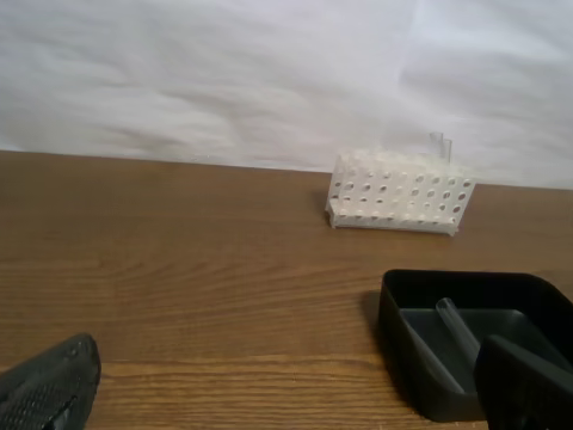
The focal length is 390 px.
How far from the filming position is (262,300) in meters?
0.37

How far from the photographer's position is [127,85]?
0.56 m

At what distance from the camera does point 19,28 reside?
50.3 cm

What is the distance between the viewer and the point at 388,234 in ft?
1.69

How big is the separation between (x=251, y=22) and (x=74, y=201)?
1.102ft

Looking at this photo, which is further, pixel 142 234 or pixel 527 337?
pixel 142 234

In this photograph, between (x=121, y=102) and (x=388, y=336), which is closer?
(x=388, y=336)

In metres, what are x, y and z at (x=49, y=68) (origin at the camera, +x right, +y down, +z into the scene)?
(-0.329, -0.203, 0.531)

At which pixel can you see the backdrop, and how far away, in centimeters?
[149, 72], 55.1 centimeters

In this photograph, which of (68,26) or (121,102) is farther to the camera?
(121,102)

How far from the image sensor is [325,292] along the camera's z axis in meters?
0.40

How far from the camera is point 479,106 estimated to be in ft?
2.12

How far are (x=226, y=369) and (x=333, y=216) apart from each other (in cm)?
25.7

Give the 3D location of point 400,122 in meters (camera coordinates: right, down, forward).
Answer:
(0.188, -0.153, 0.640)

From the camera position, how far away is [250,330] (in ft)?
1.11

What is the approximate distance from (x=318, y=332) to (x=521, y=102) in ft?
1.85

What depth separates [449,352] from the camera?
0.34 m

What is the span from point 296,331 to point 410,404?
10.7 cm
